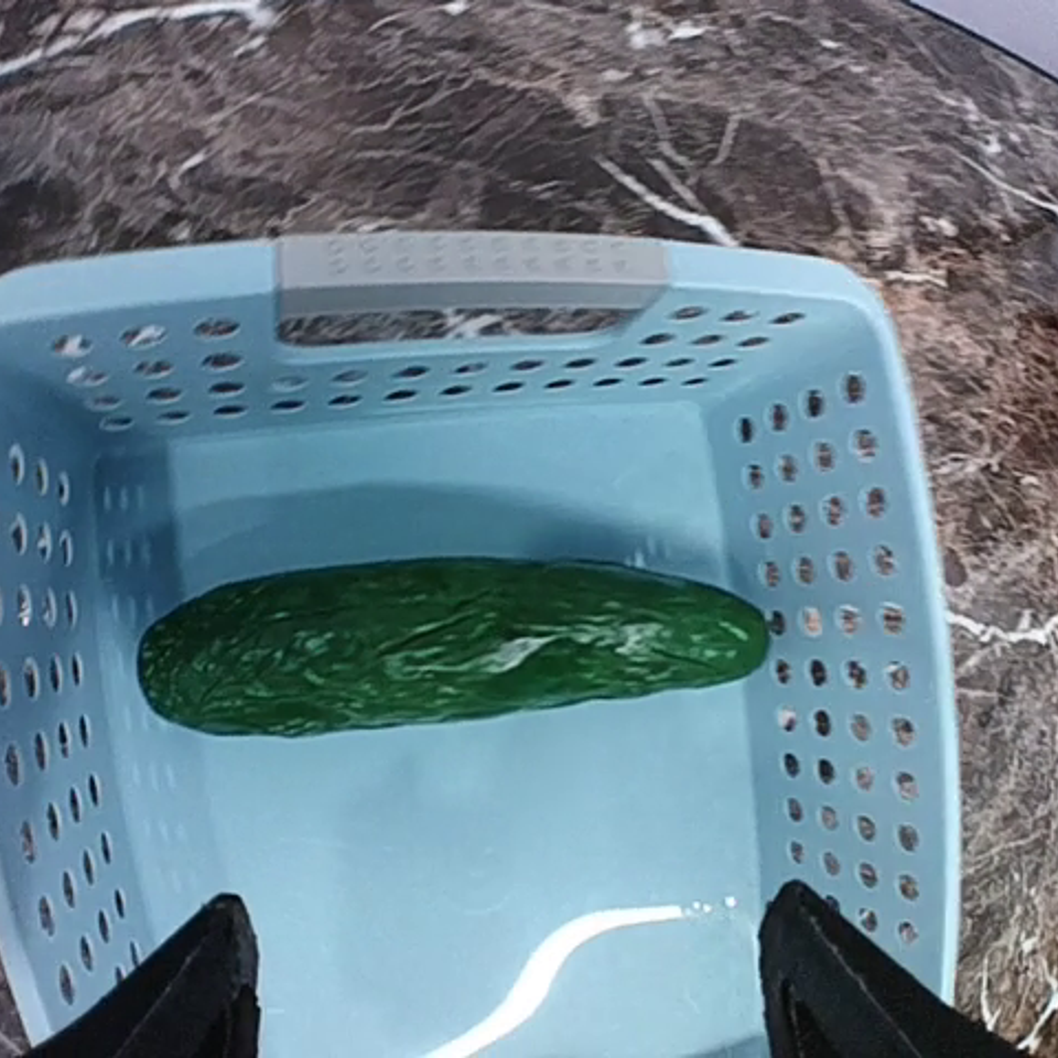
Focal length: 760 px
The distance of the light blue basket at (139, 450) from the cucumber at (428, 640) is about 4 in.
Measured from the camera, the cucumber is 7 in away.
